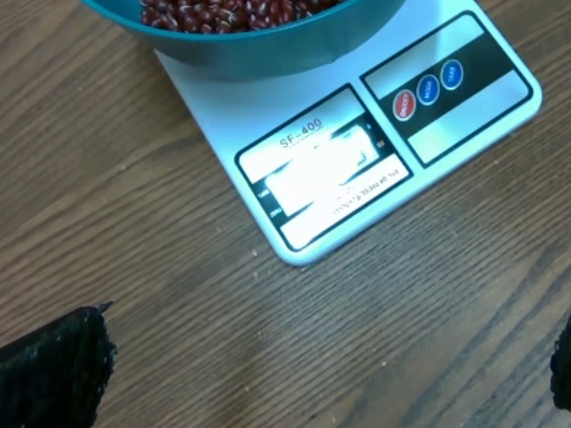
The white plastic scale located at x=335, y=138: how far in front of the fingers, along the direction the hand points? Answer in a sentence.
In the pointing direction, the distance still to close between the jaws and the white plastic scale located at x=335, y=138 is 142 mm.
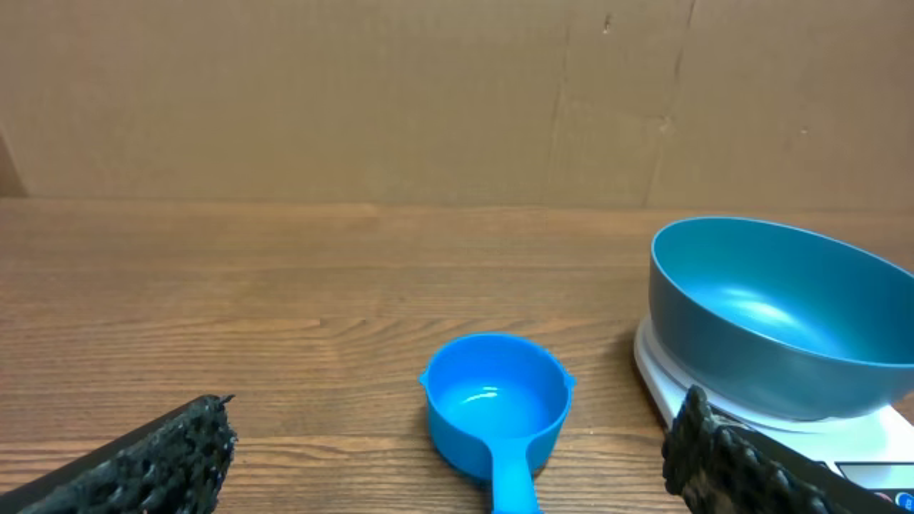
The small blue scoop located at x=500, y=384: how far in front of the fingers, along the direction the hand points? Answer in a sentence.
In the pointing direction, the distance still to close between the jaws and the small blue scoop located at x=500, y=384 is 179 mm.
